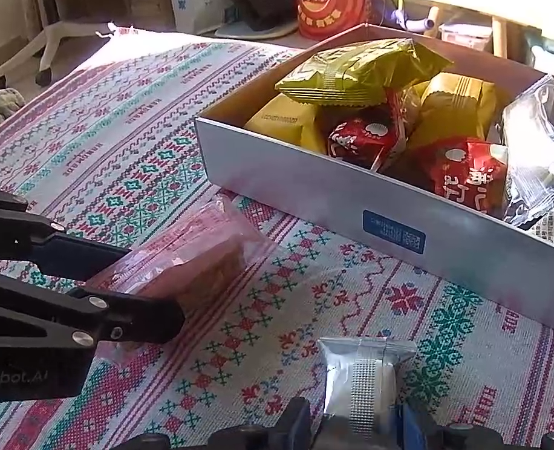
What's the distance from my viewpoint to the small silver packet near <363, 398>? approx. 13.7cm
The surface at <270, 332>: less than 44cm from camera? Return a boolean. true
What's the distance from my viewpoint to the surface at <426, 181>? approx. 20.0cm
